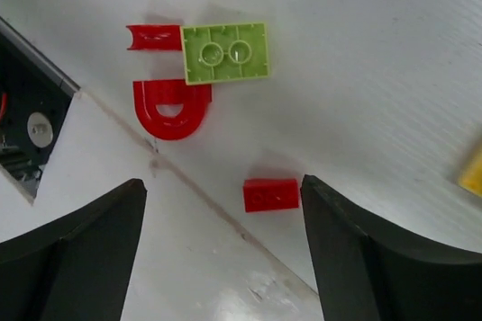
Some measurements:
If the red half-round slides left in the image, does the sideways gap between it and the small red brick at (x=270, y=194) get smaller?
no
To guard the small red brick at (x=270, y=194) against a sideways collision with the red half-round, on which side of the small red brick at (x=270, y=194) should a bumper go, right or left?
left
